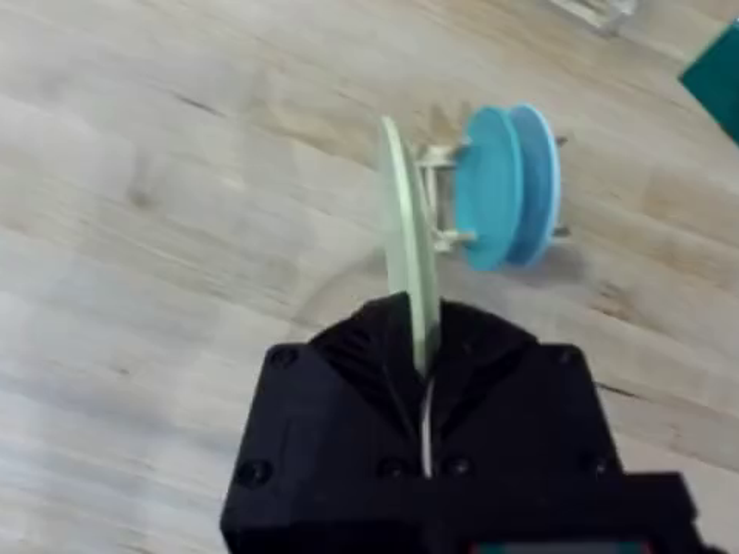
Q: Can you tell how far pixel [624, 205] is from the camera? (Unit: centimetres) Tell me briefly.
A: Pixel [624, 205] has a depth from the camera of 45.7 cm.
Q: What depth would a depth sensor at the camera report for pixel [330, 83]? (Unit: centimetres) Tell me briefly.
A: The distance between the lens and pixel [330, 83] is 44.6 cm.
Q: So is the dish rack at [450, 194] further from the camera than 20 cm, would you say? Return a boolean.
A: True
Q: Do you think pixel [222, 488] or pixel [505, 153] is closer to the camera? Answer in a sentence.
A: Comparing pixel [222, 488] with pixel [505, 153], the nearer to the camera is pixel [505, 153].
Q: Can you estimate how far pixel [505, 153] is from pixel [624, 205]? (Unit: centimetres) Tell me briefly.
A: The Euclidean distance from pixel [624, 205] to pixel [505, 153] measures 16.8 cm.
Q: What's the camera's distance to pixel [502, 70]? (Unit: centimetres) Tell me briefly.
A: The camera sees pixel [502, 70] at a depth of 45.1 cm.
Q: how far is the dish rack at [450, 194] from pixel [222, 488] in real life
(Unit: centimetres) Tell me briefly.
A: Pixel [222, 488] and the dish rack at [450, 194] are 28.9 cm apart.
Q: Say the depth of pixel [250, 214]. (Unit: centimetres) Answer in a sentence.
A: From the viewpoint of this photo, pixel [250, 214] is 44.4 cm away.
